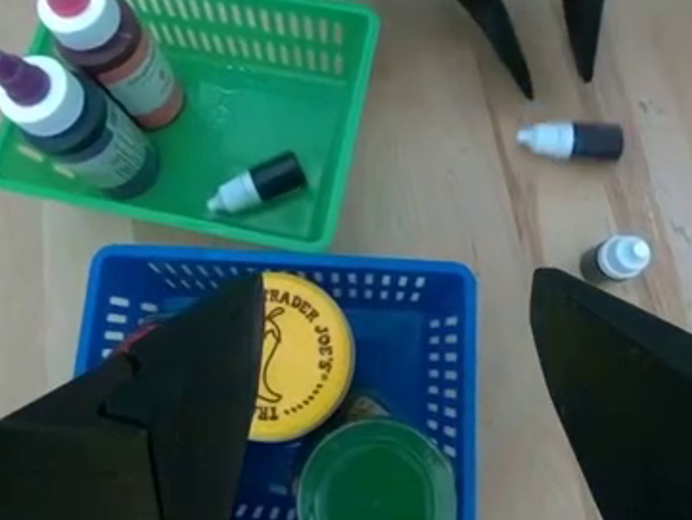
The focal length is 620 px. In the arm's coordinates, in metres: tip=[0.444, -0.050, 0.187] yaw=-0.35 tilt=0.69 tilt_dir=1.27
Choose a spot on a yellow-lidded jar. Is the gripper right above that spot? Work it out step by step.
Yellow-lidded jar: at (307, 336)
Where the gripper would land: (376, 360)
Gap right in the picture ≈ -0.024 m
Gap up in the picture ≈ 0.003 m
Picture right, in the arm's axes = (cos(yaw), sin(yaw)) = (cos(-0.35), sin(-0.35)) = (0.939, -0.343)
Picture up, in the arm's axes = (-sin(yaw), cos(yaw)) = (0.343, 0.939)
Move = gap right × picture right + gap up × picture up = -0.024 × (0.939, -0.343) + 0.003 × (0.343, 0.939) = (-0.022, 0.011) m
Goal = tip + move = (0.444, -0.050) + (-0.022, 0.011) = (0.422, -0.039) m
Distance to move = √((-0.022)² + 0.011²) = 0.025 m
Lined up (within 0.02 m)? 0.025 ≥ 0.02, so no
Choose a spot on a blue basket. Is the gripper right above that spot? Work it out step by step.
Blue basket: at (405, 300)
Where the gripper would land: (376, 360)
Gap right in the picture ≈ 0.012 m
Gap up in the picture ≈ 0.025 m
Picture right, in the arm's axes = (cos(yaw), sin(yaw)) = (cos(-0.35), sin(-0.35)) = (0.939, -0.343)
Picture up, in the arm's axes = (-sin(yaw), cos(yaw)) = (0.343, 0.939)
Move = gap right × picture right + gap up × picture up = 0.012 × (0.939, -0.343) + 0.025 × (0.343, 0.939) = (0.020, 0.019) m
Goal = tip + move = (0.444, -0.050) + (0.020, 0.019) = (0.464, -0.031) m
Distance to move = √(0.020² + 0.019²) = 0.028 m
Lined up (within 0.02 m)? 0.028 ≥ 0.02, so no
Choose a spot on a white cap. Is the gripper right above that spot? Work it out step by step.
White cap: at (623, 256)
Where the gripper would land: (376, 360)
Gap right in the picture ≈ 0.101 m
Gap up in the picture ≈ 0.038 m
Picture right, in the arm's axes = (cos(yaw), sin(yaw)) = (cos(-0.35), sin(-0.35)) = (0.939, -0.343)
Picture up, in the arm's axes = (-sin(yaw), cos(yaw)) = (0.343, 0.939)
Move = gap right × picture right + gap up × picture up = 0.101 × (0.939, -0.343) + 0.038 × (0.343, 0.939) = (0.108, 0.001) m
Goal = tip + move = (0.444, -0.050) + (0.108, 0.001) = (0.552, -0.049) m
Distance to move = √(0.108² + 0.001²) = 0.108 m
Lined up (within 0.02 m)? 0.108 ≥ 0.02, so no
